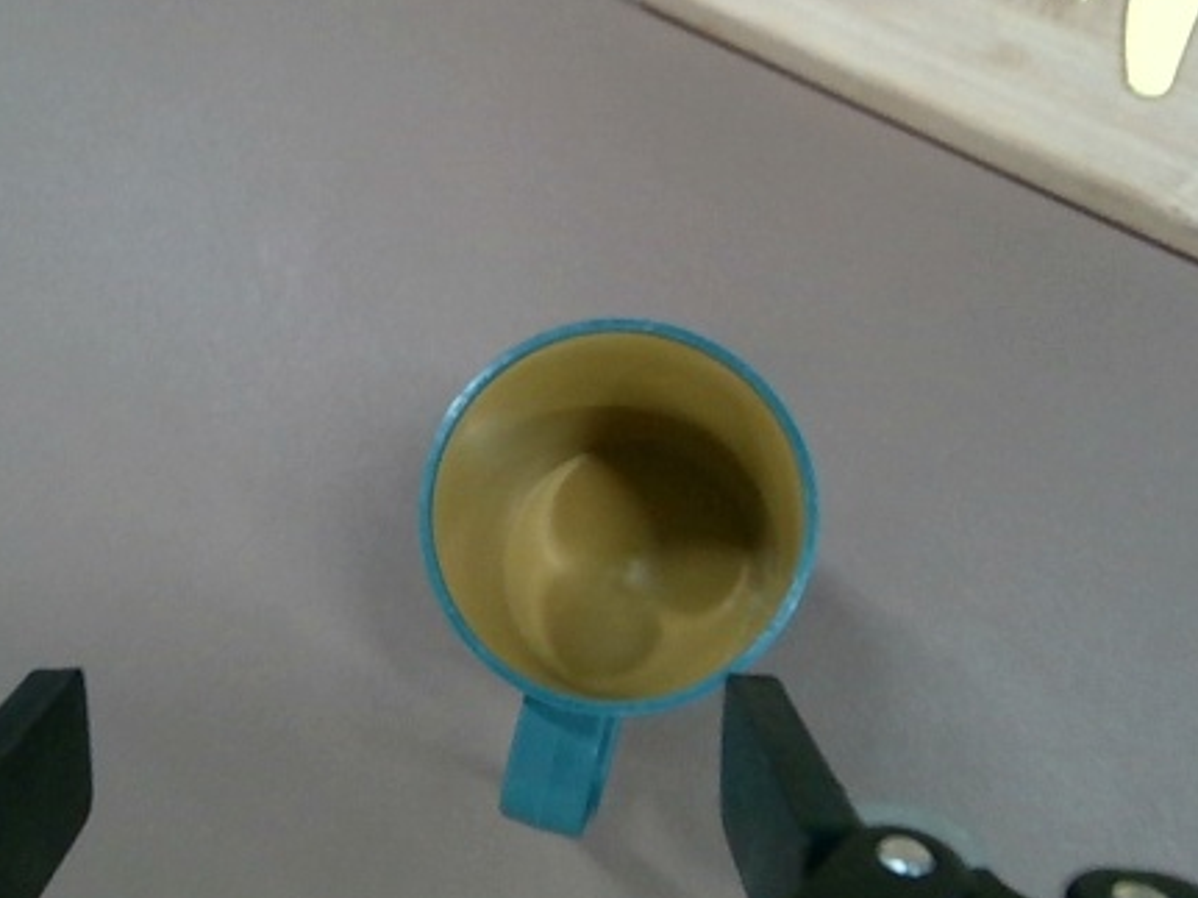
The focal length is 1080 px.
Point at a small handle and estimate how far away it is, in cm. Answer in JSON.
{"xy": [560, 760], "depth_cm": 21.9}
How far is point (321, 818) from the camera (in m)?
0.301
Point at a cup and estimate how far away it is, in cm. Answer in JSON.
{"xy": [621, 485], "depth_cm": 31.7}
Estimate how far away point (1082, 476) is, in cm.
30.1
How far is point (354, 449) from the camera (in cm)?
33.9
